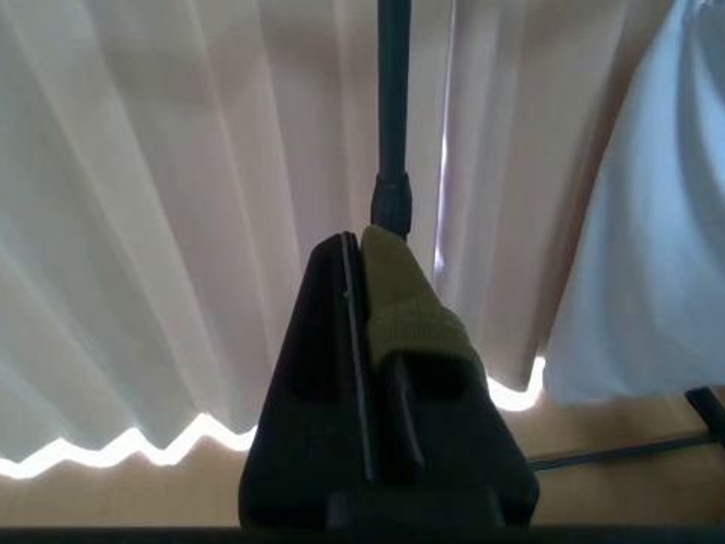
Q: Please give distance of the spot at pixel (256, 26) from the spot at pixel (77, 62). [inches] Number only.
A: 6.8
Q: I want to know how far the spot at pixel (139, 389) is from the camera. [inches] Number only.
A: 33.0
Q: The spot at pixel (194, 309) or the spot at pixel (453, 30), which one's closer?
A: spot at pixel (453, 30)
